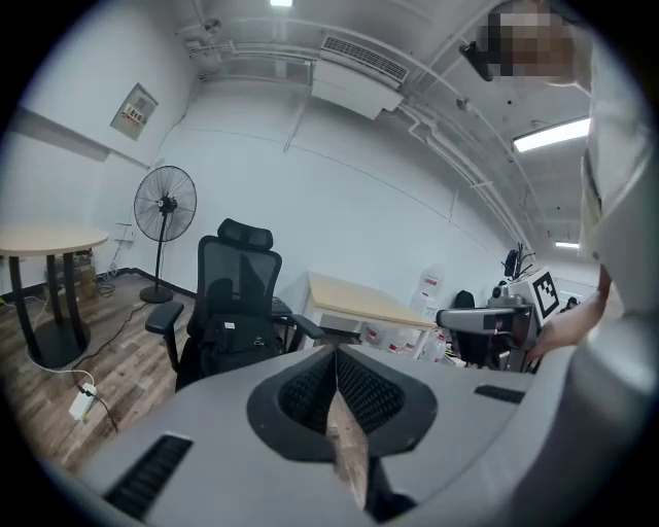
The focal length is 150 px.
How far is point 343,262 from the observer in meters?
1.87

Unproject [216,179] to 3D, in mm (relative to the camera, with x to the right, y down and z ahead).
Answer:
(-1344, -1020, 1459)

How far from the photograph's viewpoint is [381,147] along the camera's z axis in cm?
176.4

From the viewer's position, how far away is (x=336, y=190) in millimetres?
1740

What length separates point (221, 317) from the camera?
25.92 inches

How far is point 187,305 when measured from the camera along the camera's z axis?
1419 millimetres

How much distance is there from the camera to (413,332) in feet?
5.33

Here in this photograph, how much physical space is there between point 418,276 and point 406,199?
1.12 metres

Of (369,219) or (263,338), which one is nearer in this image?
(263,338)

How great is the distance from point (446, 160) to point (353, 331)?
8.916 feet

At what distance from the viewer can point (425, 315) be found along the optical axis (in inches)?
74.34

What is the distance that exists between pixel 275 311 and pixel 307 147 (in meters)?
1.87

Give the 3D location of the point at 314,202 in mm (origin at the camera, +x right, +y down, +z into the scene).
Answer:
(-182, -732, 1712)

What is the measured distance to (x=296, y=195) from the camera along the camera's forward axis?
1.66 metres

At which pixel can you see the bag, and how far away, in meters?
(229, 339), 0.580 meters

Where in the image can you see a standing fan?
(166, 207)

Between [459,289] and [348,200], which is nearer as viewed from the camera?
[348,200]

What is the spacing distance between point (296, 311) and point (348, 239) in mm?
1091

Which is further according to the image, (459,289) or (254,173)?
(459,289)
